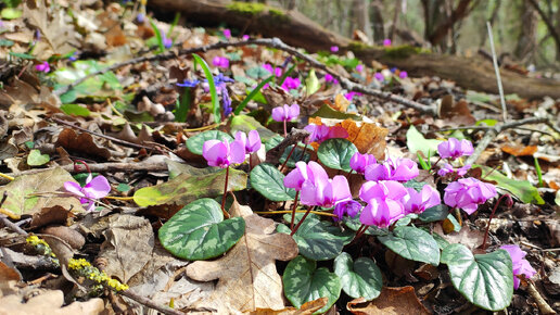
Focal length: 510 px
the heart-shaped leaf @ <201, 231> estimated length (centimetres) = 4.2
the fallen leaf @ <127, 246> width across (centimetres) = 3.2
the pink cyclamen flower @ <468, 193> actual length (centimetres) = 2.8
